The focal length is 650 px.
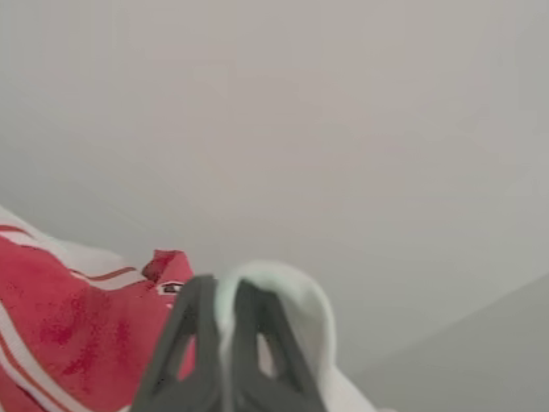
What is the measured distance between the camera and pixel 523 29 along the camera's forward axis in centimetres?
49.6

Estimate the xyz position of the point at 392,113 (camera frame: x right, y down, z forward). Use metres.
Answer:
(0.095, -0.077, 0.528)

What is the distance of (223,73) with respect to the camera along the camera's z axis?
1.541 ft

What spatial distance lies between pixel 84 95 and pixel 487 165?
360 millimetres

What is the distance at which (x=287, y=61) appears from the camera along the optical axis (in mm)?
473

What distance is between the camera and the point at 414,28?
0.476 metres

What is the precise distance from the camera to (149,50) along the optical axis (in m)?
0.443

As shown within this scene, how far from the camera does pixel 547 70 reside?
531 mm

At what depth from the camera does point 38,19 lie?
410 mm

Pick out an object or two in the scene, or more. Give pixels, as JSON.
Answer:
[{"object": "garment", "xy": [26, 338]}]

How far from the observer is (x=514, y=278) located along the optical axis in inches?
28.40

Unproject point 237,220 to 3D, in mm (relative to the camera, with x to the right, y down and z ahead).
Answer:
(-35, 11, 574)
